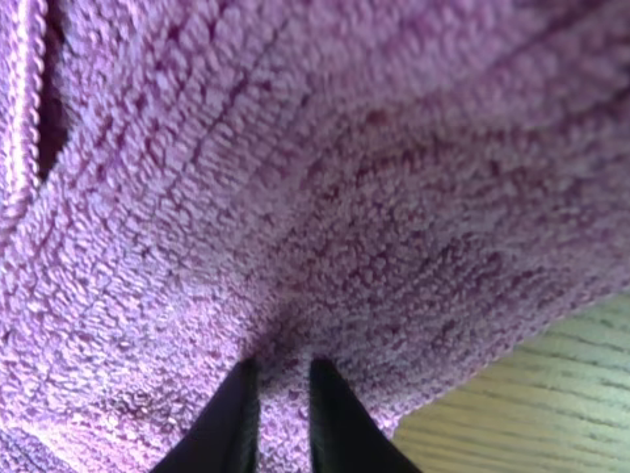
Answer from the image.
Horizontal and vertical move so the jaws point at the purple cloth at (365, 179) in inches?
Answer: 0.6 inches to the right, 1.9 inches up
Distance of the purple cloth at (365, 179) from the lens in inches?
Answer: 2.9 inches
